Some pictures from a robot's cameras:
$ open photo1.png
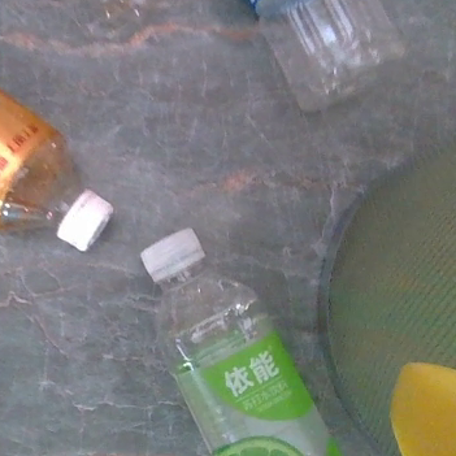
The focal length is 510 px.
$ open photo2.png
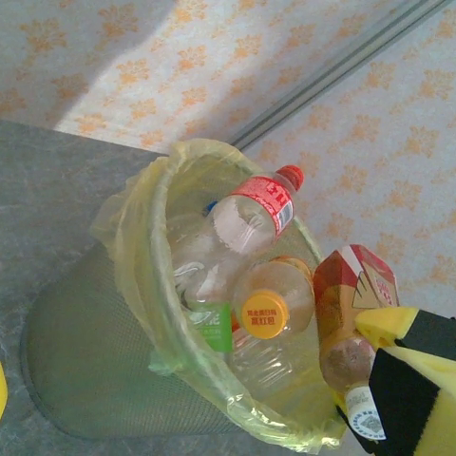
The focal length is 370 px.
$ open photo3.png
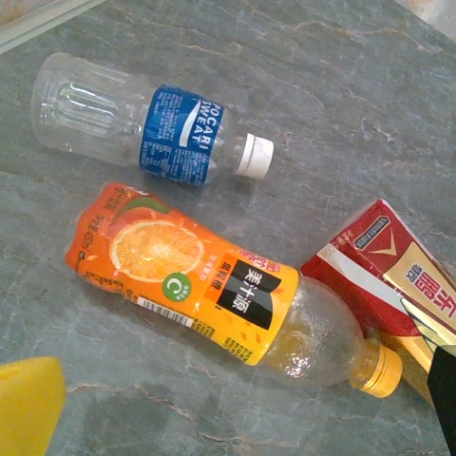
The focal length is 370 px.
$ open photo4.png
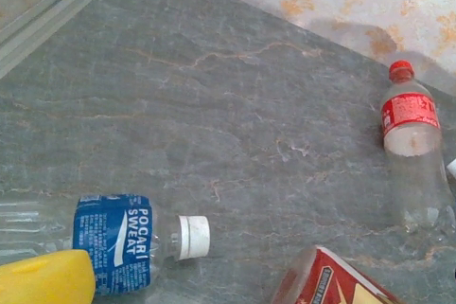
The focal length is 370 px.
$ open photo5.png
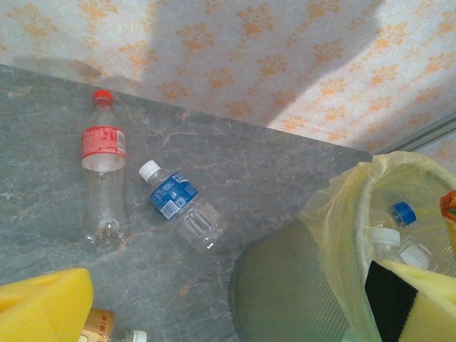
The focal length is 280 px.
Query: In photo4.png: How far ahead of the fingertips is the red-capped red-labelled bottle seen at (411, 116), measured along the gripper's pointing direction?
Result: 30.4 cm ahead.
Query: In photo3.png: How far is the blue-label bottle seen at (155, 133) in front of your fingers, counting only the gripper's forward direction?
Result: 17.3 cm forward.
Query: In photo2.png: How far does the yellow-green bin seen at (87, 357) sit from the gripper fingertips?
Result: Distance is 26.3 cm.
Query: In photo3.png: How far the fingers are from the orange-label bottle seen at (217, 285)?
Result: The fingertips are 11.0 cm from the orange-label bottle seen at (217, 285).
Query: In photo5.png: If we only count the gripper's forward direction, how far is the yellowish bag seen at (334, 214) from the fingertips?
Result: The yellowish bag seen at (334, 214) is 15.2 cm ahead.
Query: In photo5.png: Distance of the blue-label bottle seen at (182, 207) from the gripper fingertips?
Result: Something like 32.3 cm.
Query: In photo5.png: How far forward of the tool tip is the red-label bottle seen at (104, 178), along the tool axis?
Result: About 27.9 cm, forward only.
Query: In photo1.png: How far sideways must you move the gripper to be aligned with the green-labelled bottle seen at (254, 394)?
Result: It's 4.7 cm right.
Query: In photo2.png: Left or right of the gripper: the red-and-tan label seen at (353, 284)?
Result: right
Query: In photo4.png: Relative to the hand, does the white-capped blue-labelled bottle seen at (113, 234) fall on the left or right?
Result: Left, judging by the image.
